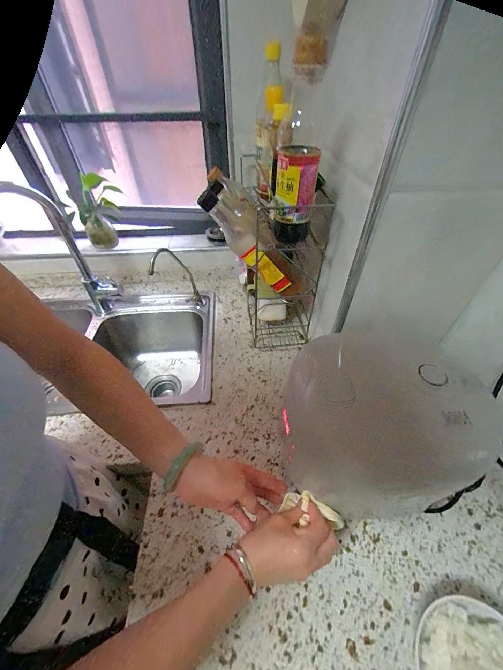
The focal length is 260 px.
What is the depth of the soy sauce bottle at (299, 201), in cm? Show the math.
Edges: (298, 145), (286, 245)
Physical size ≈ 16.0 cm
Size in pixels = √((298 − 286)² + (245 − 145)²) = 101 px
Distance = focal length × physical size ÷ size in pixels = 260 × 16.0 ÷ 101 = 41.2 cm
